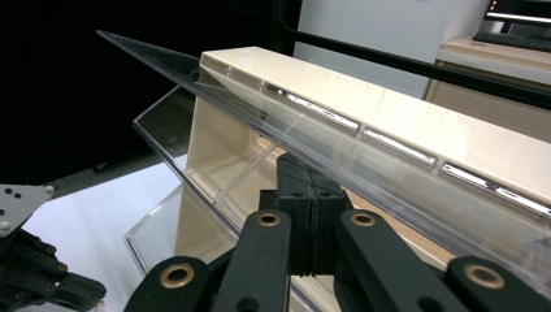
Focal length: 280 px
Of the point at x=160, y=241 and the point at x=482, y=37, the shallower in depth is the point at x=160, y=241.
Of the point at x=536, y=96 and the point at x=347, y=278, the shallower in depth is the point at x=347, y=278.
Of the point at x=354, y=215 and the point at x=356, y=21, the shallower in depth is the point at x=354, y=215.
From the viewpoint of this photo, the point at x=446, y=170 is 13cm away.
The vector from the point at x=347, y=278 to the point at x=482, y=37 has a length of 148cm.
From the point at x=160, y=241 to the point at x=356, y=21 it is 128cm.
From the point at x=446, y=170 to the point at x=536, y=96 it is 88cm.
